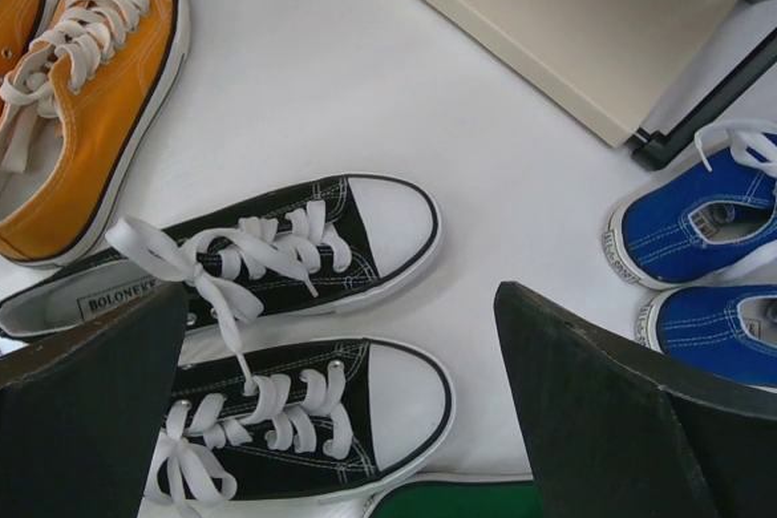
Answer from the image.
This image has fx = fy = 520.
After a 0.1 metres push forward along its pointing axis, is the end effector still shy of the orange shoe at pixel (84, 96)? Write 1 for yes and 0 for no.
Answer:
1
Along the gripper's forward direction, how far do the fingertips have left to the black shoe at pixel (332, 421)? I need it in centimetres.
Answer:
Roughly 1.7 centimetres.
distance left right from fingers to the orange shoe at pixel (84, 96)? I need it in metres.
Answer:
It comes to 0.156 metres left.
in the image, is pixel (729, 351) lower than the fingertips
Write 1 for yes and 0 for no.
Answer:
1.
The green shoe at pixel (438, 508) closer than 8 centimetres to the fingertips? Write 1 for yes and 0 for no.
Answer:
0
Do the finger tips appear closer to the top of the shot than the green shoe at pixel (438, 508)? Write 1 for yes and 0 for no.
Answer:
1.
